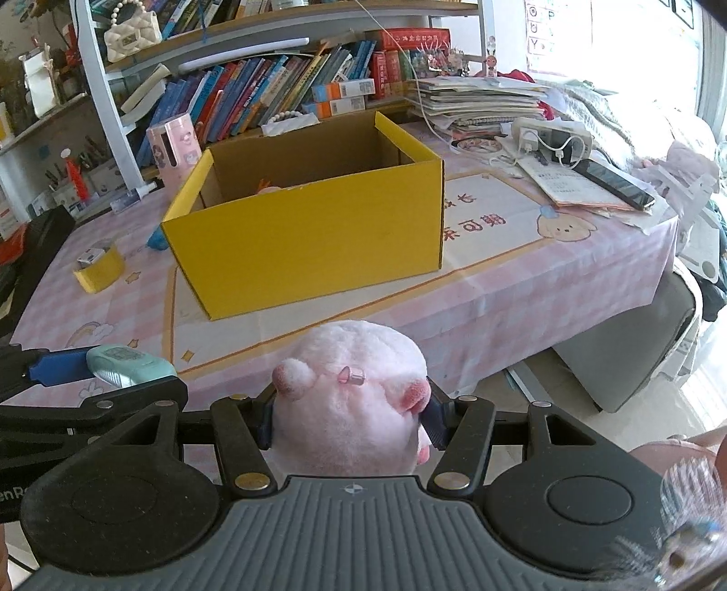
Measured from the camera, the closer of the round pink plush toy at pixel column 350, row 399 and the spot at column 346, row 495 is the spot at column 346, row 495.
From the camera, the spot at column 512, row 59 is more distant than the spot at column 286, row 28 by 31 cm.
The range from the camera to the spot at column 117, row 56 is 44 cm.
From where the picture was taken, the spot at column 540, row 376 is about 101 cm away.
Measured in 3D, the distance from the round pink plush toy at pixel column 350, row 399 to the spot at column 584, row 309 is 45 cm.
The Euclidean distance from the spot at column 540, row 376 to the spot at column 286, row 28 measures 130 cm.
